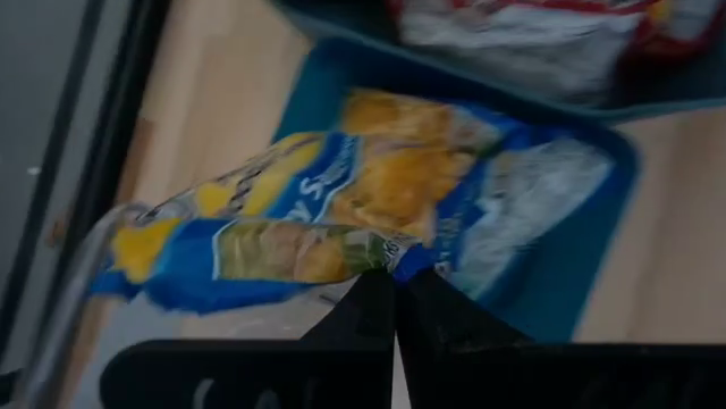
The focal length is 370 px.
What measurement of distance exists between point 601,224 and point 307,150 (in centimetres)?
14.6

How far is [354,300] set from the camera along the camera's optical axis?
73 mm

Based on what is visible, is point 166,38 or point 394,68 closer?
point 394,68

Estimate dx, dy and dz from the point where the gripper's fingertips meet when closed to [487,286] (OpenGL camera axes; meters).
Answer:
(0.058, -0.025, -0.095)

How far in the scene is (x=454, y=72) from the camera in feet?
0.601

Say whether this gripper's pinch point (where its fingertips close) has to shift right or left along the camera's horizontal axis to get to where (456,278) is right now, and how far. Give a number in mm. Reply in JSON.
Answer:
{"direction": "right", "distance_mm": 38}

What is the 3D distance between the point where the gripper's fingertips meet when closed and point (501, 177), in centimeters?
10.1

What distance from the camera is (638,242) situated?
0.234m

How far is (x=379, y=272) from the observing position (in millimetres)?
89

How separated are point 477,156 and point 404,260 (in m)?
0.110

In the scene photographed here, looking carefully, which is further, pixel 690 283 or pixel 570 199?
pixel 690 283

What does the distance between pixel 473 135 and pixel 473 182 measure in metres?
0.026

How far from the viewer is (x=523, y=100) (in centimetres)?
18.1

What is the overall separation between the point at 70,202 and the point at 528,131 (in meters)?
0.323

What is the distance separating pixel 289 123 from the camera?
8.38 inches

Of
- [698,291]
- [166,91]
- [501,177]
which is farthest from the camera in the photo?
[166,91]

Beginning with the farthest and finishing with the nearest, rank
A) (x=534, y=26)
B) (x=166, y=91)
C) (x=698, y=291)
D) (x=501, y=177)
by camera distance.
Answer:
(x=166, y=91) > (x=698, y=291) > (x=501, y=177) > (x=534, y=26)

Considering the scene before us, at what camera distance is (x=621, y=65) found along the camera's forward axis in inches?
6.60

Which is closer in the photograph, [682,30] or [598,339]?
[682,30]

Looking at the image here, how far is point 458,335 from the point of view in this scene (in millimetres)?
60

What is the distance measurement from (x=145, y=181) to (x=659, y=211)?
0.362m

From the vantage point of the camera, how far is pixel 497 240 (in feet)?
0.624

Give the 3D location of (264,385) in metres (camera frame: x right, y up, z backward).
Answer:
(-0.010, -0.017, -0.035)

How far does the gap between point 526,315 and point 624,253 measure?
0.303ft

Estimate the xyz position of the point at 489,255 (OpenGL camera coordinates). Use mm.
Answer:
(65, -25, -194)

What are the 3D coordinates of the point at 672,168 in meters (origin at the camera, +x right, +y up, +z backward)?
(0.197, 0.025, -0.234)

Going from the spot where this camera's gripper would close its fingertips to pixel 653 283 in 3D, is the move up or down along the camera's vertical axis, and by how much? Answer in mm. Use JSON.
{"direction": "down", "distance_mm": 29}
